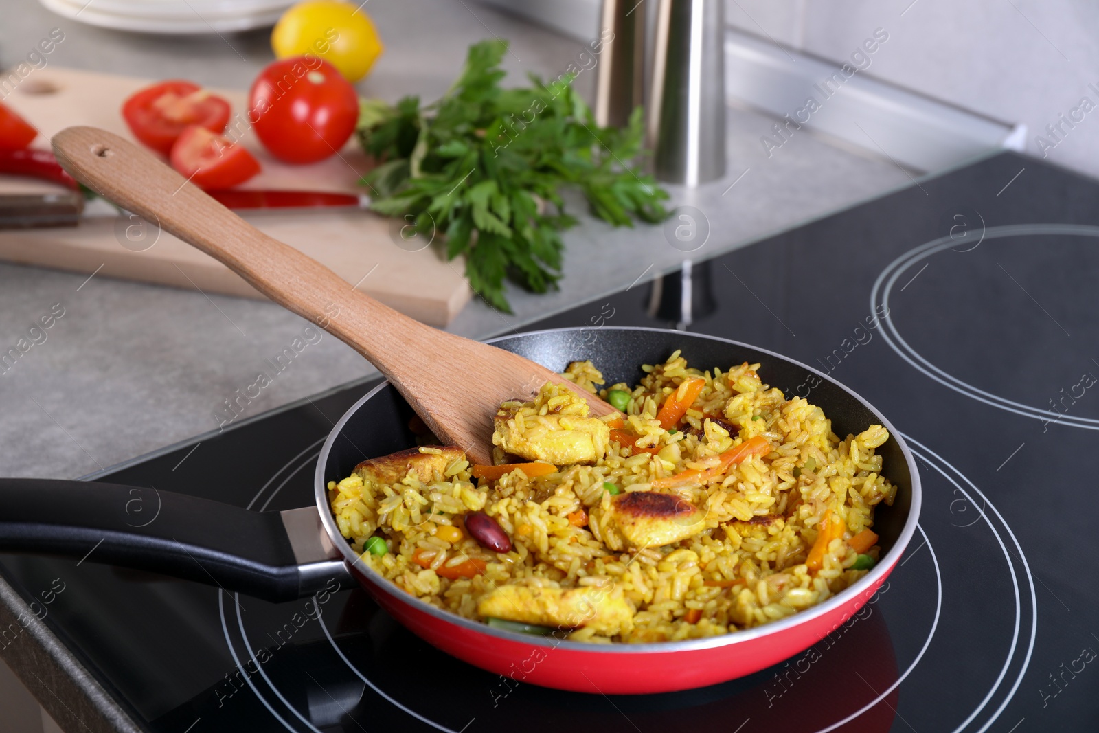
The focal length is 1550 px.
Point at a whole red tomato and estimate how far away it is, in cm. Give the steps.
Location: (302, 109)
Endpoints: (253, 84), (349, 134)
Size in the image = √((349 - 253)² + (134 - 84)²) = 108 px
Real size ≈ 6.7 cm
Depth = focal length × real size / size in the image = 1550 × 6.7 / 108 = 96.2 cm
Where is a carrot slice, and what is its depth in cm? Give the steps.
Location: (721, 466)
Endpoints: (655, 488), (769, 443)
Size in the image = √((769 - 655)² + (488 - 443)²) = 123 px
Real size ≈ 5.1 cm
Depth = focal length × real size / size in the image = 1550 × 5.1 / 123 = 64.3 cm
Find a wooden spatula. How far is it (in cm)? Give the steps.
Location: (316, 295)
Endpoints: (58, 137), (607, 413)
Size in the image = √((607 - 58)² + (413 - 137)²) = 614 px
Real size ≈ 26.5 cm
Depth = focal length × real size / size in the image = 1550 × 26.5 / 614 = 66.9 cm
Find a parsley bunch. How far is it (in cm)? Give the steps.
Location: (503, 172)
Endpoints: (363, 148), (666, 198)
Size in the image = √((666 - 363)² + (198 - 148)²) = 307 px
Real size ≈ 18.0 cm
Depth = focal length × real size / size in the image = 1550 × 18.0 / 307 = 90.9 cm
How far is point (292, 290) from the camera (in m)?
0.66
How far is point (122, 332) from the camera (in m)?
0.83
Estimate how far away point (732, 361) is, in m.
0.70
